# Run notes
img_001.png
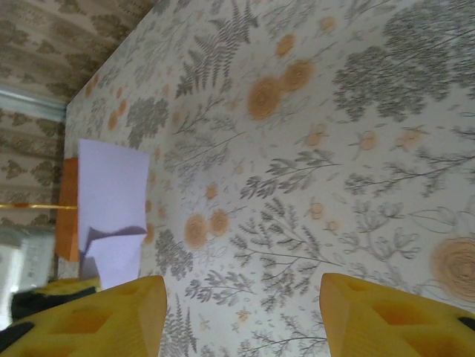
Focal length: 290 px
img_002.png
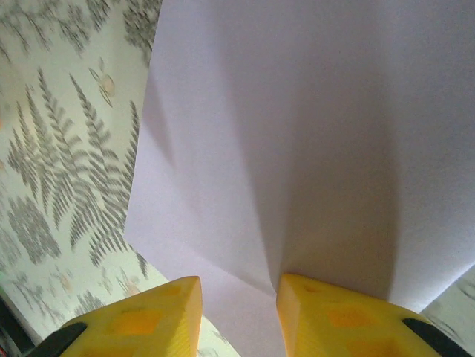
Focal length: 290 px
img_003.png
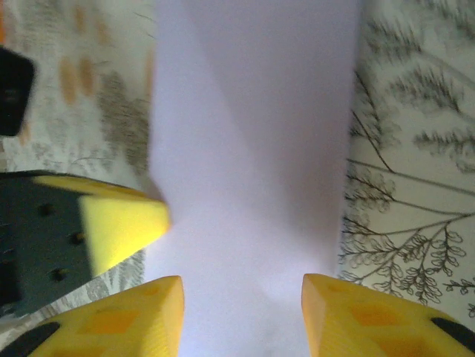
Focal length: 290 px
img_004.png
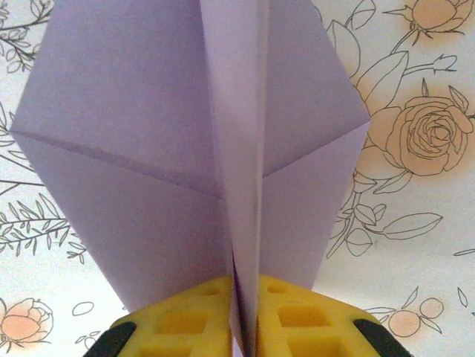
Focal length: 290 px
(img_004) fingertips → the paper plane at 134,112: 6.4 cm.
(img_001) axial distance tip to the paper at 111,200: 19.4 cm.
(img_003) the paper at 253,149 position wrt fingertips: 0.4 cm to the right, 3.3 cm up and 4.2 cm forward.
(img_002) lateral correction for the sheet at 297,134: 1.4 cm to the right.
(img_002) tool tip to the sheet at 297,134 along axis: 0.5 cm.
